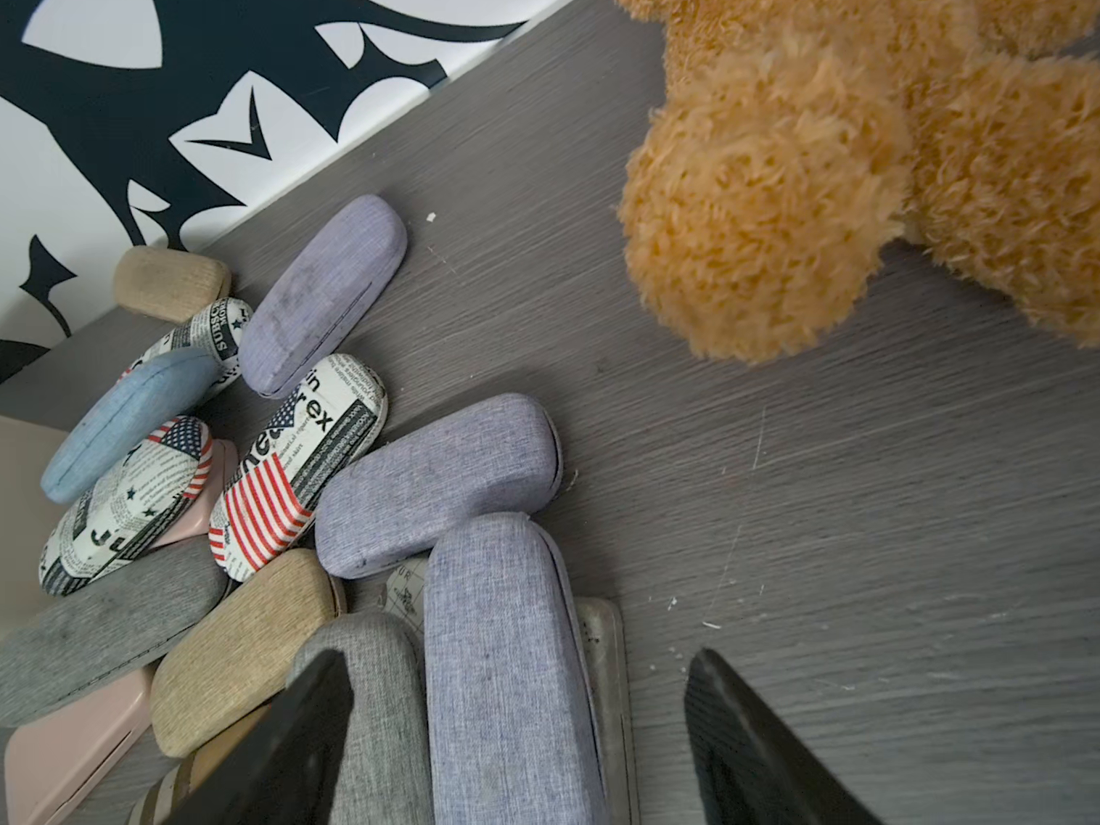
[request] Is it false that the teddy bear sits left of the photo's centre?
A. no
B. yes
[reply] B. yes
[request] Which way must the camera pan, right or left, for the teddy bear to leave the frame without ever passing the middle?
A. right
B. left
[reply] B. left
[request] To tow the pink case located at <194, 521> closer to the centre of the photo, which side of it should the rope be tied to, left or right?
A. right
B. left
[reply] A. right
